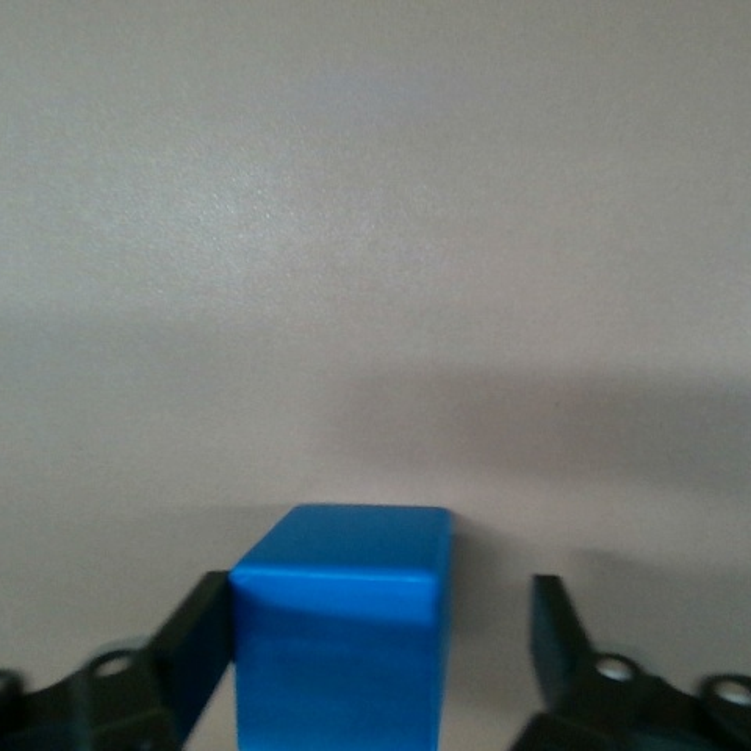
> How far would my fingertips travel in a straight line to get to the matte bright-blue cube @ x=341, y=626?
Roughly 29 millimeters
